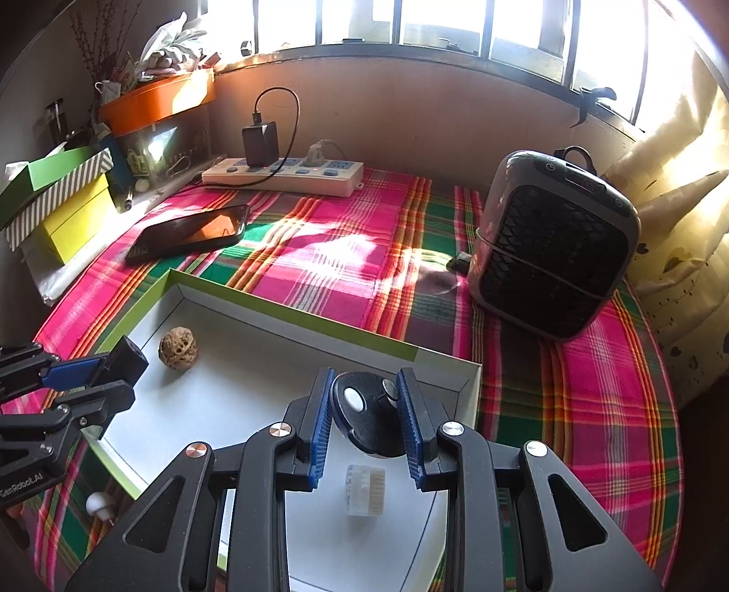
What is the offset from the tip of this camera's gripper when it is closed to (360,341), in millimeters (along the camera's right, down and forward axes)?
(-2, -15, 34)

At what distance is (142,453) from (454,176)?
0.52 metres

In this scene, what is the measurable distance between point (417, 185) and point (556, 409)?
34.6cm

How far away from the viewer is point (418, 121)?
371mm

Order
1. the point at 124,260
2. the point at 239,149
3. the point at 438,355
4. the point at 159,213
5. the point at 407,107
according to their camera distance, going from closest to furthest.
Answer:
the point at 438,355 < the point at 124,260 < the point at 159,213 < the point at 407,107 < the point at 239,149

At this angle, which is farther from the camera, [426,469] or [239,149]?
[239,149]

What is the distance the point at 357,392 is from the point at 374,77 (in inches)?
18.20

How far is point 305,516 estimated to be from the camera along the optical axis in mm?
115

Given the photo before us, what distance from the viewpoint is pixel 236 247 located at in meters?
0.26

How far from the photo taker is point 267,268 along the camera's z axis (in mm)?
243

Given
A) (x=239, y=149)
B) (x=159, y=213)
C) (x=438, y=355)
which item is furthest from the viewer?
(x=239, y=149)

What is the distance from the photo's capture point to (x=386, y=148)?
16.53 inches

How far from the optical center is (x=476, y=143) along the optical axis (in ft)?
1.18

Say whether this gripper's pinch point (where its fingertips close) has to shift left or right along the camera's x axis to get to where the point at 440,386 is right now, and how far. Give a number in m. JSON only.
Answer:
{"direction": "right", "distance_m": 0.048}

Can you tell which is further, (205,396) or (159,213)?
(159,213)

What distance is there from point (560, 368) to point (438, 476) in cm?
18.0

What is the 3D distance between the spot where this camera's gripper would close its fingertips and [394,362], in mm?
40

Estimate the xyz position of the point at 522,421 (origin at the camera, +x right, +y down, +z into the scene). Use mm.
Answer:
(107, 78, 155)

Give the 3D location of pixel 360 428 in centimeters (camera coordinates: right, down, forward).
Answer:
(-0.1, 4.6, 9.8)

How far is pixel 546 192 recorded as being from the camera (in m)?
0.13

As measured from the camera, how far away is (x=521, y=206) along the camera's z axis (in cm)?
14.9

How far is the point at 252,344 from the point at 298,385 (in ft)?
0.16

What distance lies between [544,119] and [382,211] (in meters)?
0.30

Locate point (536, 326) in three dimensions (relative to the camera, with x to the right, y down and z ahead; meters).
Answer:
(0.135, 0.016, 0.188)

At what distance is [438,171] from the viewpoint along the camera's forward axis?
0.42m

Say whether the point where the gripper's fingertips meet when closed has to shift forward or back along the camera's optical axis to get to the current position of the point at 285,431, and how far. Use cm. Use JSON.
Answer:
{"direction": "back", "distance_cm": 5.2}

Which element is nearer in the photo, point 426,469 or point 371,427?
point 426,469
